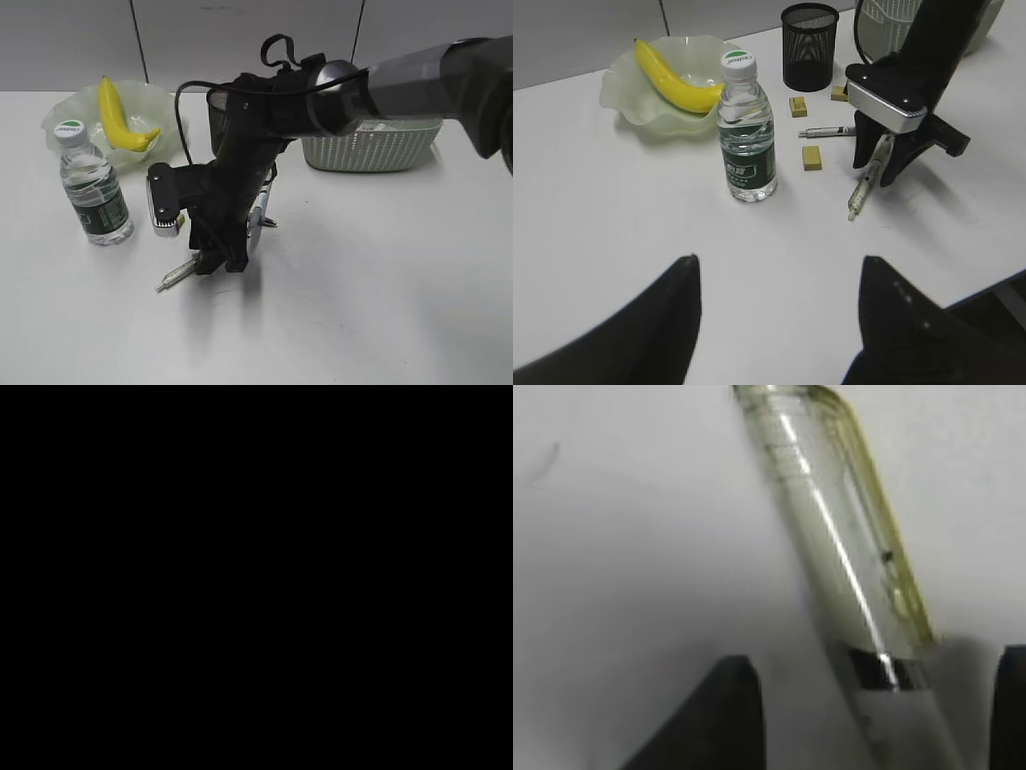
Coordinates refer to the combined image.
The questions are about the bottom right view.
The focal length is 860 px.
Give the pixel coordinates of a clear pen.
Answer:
(853, 625)

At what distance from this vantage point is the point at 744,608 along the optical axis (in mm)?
136

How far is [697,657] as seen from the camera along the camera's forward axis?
0.450 ft

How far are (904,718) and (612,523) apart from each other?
5.4cm

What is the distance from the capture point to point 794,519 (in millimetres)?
134

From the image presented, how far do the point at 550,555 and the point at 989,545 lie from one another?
0.223 ft

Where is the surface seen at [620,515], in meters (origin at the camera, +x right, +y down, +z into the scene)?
(-0.023, -0.010, 0.137)

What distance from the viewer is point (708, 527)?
0.136 metres

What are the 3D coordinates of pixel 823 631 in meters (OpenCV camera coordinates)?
(0.008, 0.008, 0.134)

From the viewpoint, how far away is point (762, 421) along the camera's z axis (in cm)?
13.3

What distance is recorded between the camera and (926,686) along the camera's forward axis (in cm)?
13.0

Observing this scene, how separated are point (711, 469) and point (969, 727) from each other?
0.057 m

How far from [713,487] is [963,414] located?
41 millimetres

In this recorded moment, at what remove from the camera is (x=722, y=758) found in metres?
0.095

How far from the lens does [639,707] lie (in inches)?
5.46
